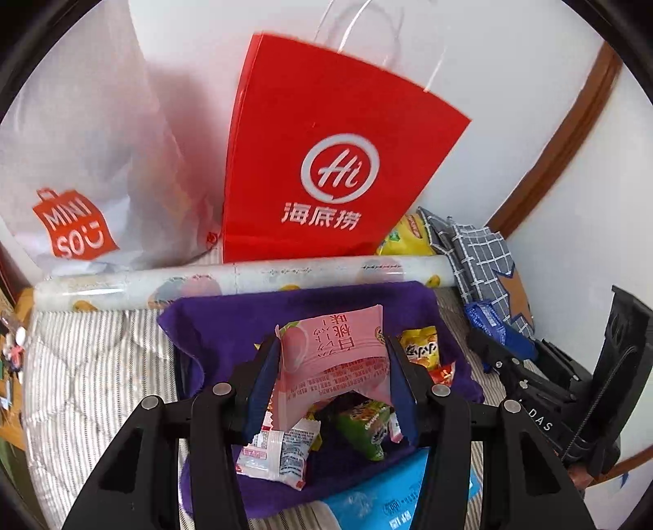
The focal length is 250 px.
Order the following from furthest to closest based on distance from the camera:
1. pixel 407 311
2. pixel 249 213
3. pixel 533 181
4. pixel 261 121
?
pixel 533 181 > pixel 407 311 > pixel 249 213 > pixel 261 121

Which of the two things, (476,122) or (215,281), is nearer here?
(215,281)

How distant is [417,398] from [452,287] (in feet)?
1.442

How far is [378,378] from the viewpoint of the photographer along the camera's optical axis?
10.2cm

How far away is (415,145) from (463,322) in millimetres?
320

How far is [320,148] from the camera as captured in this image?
8.58 inches

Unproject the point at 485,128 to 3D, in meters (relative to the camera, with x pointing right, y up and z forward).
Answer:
(0.291, 0.284, 0.349)

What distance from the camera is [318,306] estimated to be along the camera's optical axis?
30.0 cm

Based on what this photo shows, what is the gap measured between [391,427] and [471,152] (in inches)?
19.16

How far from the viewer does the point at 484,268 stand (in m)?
0.460

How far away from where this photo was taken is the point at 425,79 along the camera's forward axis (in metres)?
0.259

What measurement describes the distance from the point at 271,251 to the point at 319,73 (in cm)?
21.7

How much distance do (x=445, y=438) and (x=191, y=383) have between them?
0.697ft

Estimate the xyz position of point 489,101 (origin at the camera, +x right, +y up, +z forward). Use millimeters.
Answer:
(278, 312, 296)

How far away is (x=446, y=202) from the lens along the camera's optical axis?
20.01 inches

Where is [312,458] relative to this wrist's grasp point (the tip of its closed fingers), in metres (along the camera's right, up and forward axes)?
(-0.016, -0.126, 0.053)

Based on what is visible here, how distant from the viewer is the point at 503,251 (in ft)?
1.652

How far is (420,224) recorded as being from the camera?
469 mm

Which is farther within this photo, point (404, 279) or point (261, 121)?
point (404, 279)

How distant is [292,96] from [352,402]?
26.7 centimetres

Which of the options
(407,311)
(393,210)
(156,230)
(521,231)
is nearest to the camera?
(156,230)

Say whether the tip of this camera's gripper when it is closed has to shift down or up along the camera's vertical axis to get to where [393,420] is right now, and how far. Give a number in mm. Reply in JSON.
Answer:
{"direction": "down", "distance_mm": 108}

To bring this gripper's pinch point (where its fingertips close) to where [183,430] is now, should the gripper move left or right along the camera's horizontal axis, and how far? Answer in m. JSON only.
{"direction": "left", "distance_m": 0.047}

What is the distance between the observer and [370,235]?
33.9 centimetres

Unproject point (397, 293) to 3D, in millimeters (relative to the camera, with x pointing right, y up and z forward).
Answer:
(93, -22, 349)

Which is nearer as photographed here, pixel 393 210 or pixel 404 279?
pixel 393 210

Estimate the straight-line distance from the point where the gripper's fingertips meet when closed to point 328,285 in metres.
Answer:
0.171
